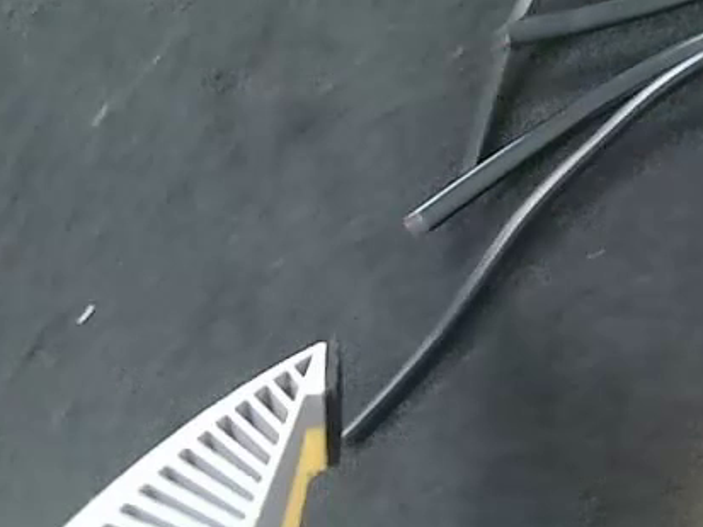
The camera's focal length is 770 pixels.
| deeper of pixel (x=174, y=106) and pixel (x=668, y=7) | pixel (x=174, y=106) |
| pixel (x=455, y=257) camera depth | 16.3 centimetres |
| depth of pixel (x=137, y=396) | 17.8 centimetres |
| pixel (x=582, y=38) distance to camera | 16.6 centimetres |
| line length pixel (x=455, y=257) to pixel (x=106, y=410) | 8.7 centimetres |
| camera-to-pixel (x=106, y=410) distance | 17.9 centimetres |
